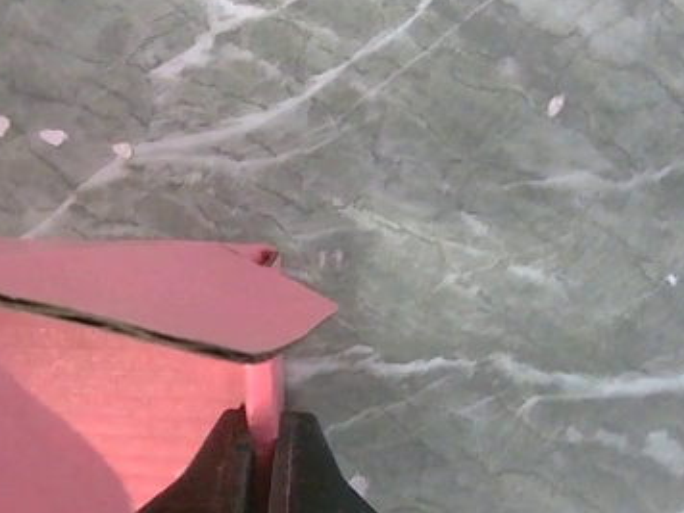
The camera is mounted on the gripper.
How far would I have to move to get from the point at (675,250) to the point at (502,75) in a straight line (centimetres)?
4 cm
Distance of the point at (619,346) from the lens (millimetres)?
143 mm
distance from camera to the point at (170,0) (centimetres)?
14 cm
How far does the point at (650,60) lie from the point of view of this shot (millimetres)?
137 mm
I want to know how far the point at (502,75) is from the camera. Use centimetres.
14 cm
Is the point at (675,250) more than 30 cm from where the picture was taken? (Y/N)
N
